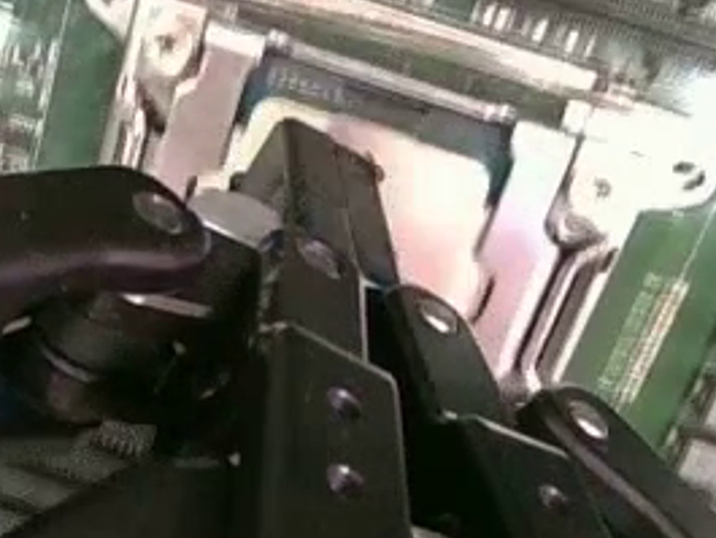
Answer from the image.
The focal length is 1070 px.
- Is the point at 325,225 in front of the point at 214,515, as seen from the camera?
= No
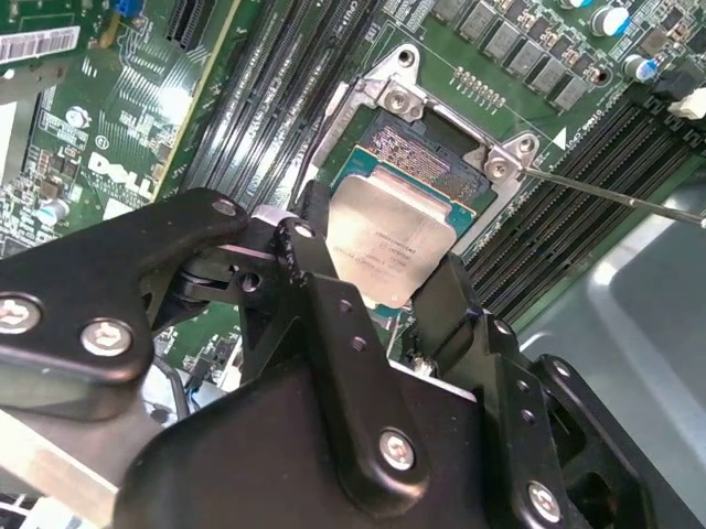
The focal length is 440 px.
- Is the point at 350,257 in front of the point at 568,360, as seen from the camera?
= Yes
